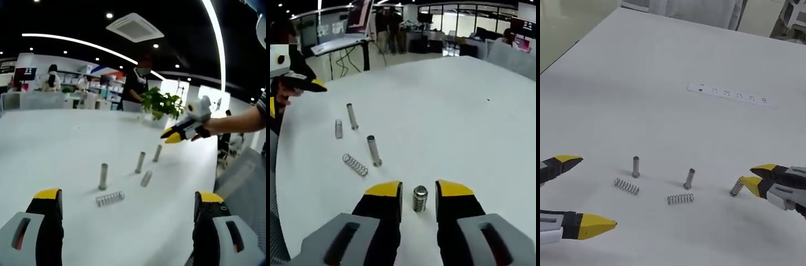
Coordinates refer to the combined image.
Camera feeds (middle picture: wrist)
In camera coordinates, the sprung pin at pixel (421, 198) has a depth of 15 centimetres.
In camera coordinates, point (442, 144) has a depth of 27 centimetres.
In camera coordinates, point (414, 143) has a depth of 27 centimetres.
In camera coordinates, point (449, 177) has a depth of 21 centimetres.
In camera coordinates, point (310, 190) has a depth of 19 centimetres.
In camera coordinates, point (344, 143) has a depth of 28 centimetres.
